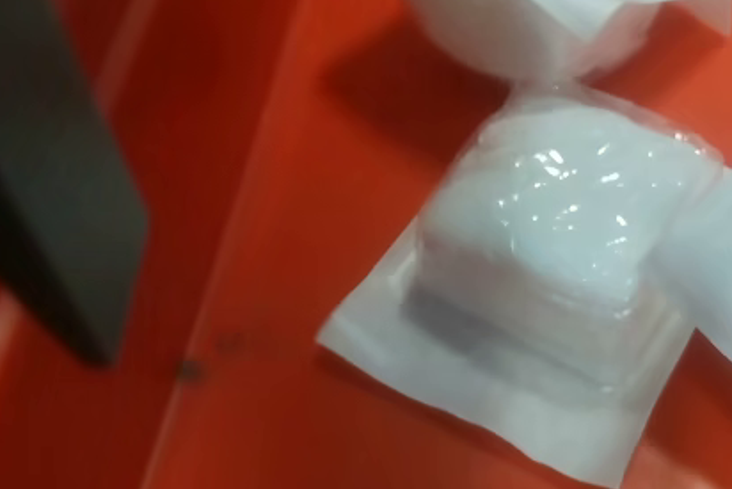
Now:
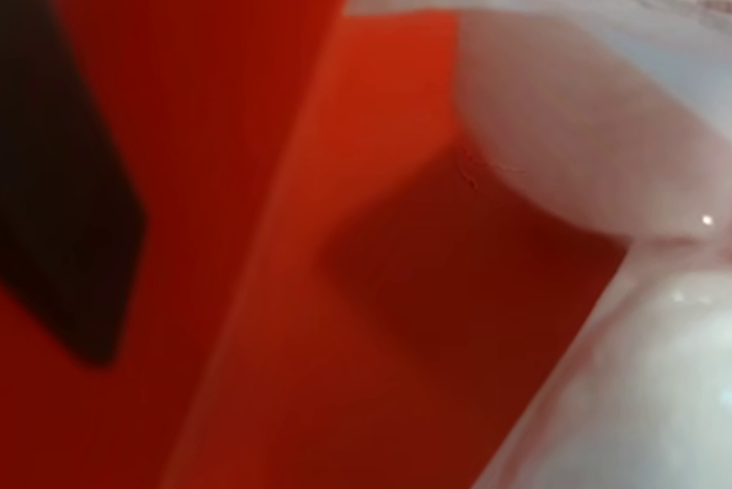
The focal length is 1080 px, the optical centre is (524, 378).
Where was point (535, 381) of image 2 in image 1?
[451, 168]
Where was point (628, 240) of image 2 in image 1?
[507, 80]
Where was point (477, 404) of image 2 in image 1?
[415, 180]
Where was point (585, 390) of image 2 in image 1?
[472, 157]
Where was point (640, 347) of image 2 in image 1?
[503, 134]
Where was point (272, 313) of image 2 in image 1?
[287, 125]
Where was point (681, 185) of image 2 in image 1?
[531, 43]
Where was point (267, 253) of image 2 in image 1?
[282, 87]
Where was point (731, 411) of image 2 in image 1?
[547, 166]
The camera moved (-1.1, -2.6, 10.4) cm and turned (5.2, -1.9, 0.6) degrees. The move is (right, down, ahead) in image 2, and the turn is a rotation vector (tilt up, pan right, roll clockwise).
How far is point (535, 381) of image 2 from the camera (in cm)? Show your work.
Same point in image 1: (451, 168)
Lens distortion: small
Corrected for the turn = (451, 168) rotated by (-5.2, 1.9, -0.6) degrees = (486, 269)
Disparity in y = 269 - 381 = -112 px
Pixels from centre = 269 - 378 = -109 px
Depth = (focal length × move down - pixels from centre × move ahead) / disparity = (1080 × (-2.6) - (-109) × 10.4) / (-112) = (-2808 - (-1133.6)) / (-112) = -1674.4 / (-112) = 15.0 cm
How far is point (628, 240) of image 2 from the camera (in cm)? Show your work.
Same point in image 1: (507, 80)
Lens distortion: small
Corrected for the turn = (507, 80) rotated by (-5.2, 1.9, -0.6) degrees = (540, 183)
Disparity in x = 540 - 628 = -88 px
Pixels from centre = 540 - 524 = 16 px
Depth = (focal length × move right - pixels from centre × move ahead) / disparity = (1080 × (-1.1) - 16 × 10.4) / (-88) = (-1188 - 166.4) / (-88) = -1354.4 / (-88) = 15.4 cm
